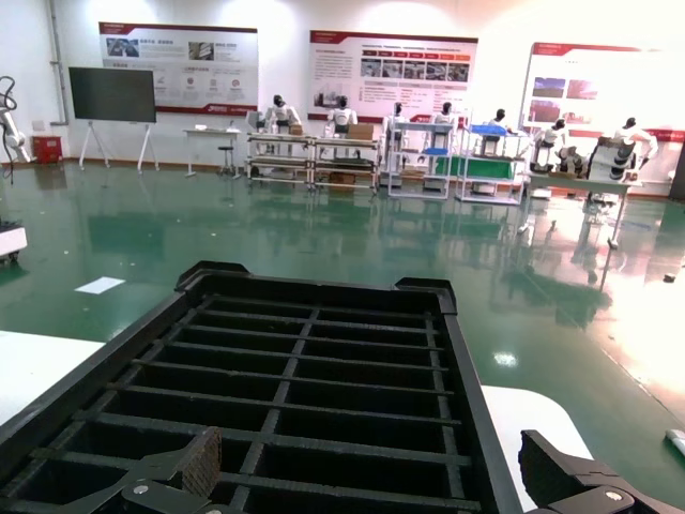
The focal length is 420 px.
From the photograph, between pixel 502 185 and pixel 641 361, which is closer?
pixel 641 361

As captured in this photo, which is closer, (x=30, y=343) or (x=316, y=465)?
(x=316, y=465)

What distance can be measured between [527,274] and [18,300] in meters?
3.484

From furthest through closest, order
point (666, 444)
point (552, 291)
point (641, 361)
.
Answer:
point (552, 291)
point (641, 361)
point (666, 444)

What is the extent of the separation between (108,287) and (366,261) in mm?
1856

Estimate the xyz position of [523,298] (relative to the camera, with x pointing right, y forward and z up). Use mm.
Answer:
(1246, 2909, -268)

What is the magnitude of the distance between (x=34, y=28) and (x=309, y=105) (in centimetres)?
445.9

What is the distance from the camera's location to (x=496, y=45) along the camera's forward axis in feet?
20.451

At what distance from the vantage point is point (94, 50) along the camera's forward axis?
692.9 cm

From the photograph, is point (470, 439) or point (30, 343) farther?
point (30, 343)

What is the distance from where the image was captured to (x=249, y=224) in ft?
14.135

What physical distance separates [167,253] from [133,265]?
1.104 ft

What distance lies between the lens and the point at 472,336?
235.7 centimetres

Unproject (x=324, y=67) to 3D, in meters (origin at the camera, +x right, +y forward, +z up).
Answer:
(-0.327, 6.859, 3.146)

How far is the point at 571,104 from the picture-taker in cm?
603.0

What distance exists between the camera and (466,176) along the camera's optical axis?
6.007 metres

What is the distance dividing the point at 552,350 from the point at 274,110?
575.3cm

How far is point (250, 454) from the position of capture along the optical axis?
0.297 m

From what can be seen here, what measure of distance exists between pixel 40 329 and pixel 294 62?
6025 mm

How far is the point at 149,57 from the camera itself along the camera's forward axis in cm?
690.9

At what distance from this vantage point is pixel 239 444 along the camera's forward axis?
12.24 inches

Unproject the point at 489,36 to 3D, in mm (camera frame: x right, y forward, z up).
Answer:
(2172, 6233, 3339)

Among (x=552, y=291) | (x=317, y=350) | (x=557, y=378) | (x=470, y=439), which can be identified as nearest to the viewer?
(x=470, y=439)
